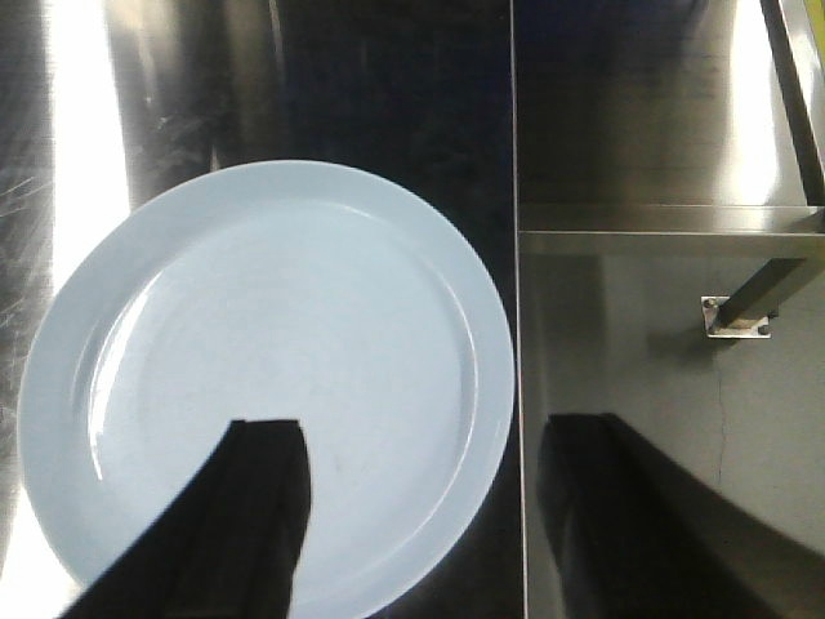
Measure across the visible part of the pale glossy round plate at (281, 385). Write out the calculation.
Physical size ≈ 18.4 cm
Endpoints: (35, 341), (509, 426)
Size in pixels = sqrt((509 - 35)^2 + (426 - 341)^2) = 482 px
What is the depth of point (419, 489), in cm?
23.6
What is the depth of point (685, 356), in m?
1.031
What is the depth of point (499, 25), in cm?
33.3
